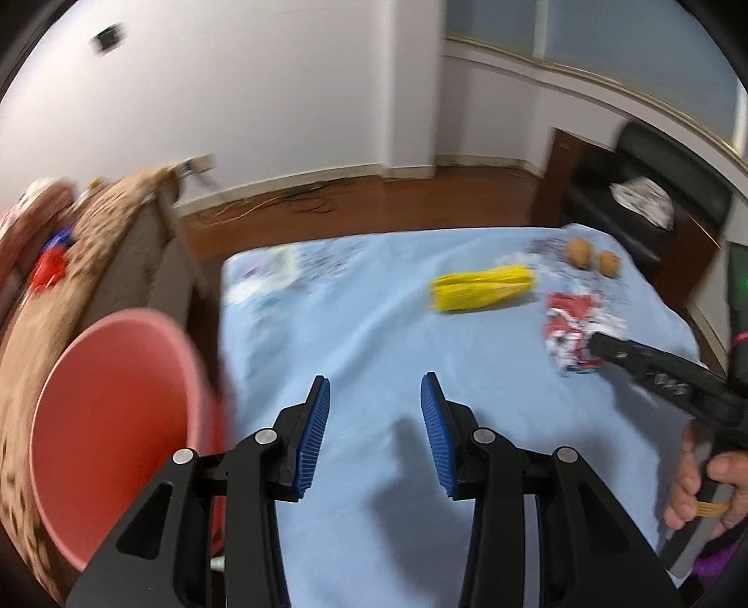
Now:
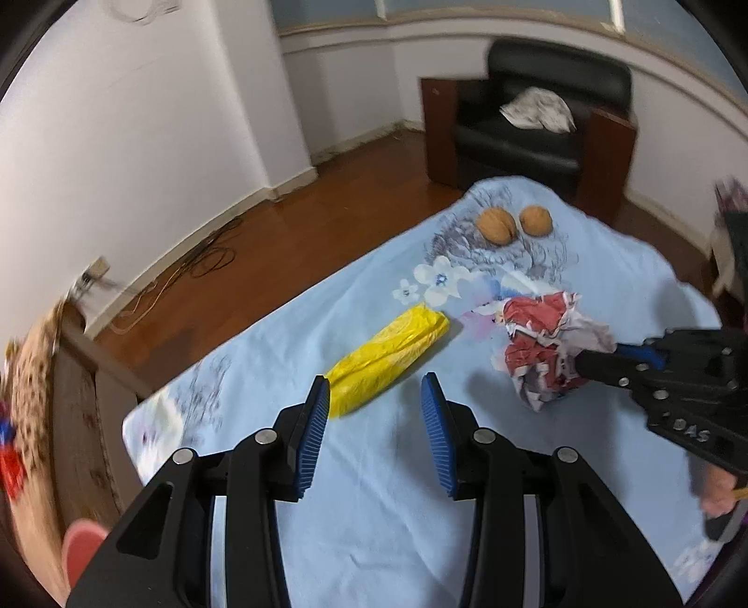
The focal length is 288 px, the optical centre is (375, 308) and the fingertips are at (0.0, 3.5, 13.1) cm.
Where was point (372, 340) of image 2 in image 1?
[479, 272]
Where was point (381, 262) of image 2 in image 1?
[494, 236]
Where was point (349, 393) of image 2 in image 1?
[459, 292]
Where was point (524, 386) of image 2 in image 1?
[553, 350]
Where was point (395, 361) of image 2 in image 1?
[497, 288]
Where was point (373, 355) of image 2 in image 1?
[481, 277]
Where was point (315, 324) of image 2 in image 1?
[438, 252]
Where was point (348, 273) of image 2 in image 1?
[468, 233]
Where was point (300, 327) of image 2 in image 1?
[426, 249]
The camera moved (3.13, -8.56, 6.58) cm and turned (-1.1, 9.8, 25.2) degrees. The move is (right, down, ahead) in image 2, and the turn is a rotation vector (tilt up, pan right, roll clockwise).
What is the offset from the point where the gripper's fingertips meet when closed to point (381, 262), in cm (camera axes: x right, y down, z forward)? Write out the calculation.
In image 1: (494, 236)
Lens distortion: too large to triangulate
Depth by eye: about 24.4 cm
Right of the camera = (x - centre x) * depth / focal length = (381 - 375) * 24.4 / 288 = 0.5 cm
Down from the camera = (y - centre y) * depth / focal length = (262 - 308) * 24.4 / 288 = -3.9 cm
Offset = (right, down, depth) - fingertips = (0.5, -3.9, 24.4) - (0.0, 3.5, 13.1) = (0.5, -7.4, 11.3) cm
Would the fingertips close on that exact spot? no
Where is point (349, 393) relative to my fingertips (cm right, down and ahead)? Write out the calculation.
In image 1: (459, 292)
Lens distortion: small
Without the rotation = (459, 292) rotated by (1.1, -9.8, -25.2) degrees = (394, 264)
Shift in y = 264 - 393 = -129 px
Pixels from centre = 264 - 308 = -44 px
Depth = (focal length * move down - pixels from centre * move ahead) / shift = (288 * (-8.56) - (-44) * 6.58) / (-129) = (-2465.28 - (-289.52)) / (-129) = -2175.76 / (-129) = 16.9 cm
Right of the camera = (x - centre x) * depth / focal length = (349 - 375) * 16.9 / 288 = -1.5 cm
Down from the camera = (y - centre y) * depth / focal length = (393 - 308) * 16.9 / 288 = 5.0 cm
Offset = (right, down, depth) - fingertips = (-1.5, 5.0, 16.9) - (0.0, 3.5, 13.1) = (-1.5, 1.5, 3.8) cm
Would the fingertips close on that exact spot? no
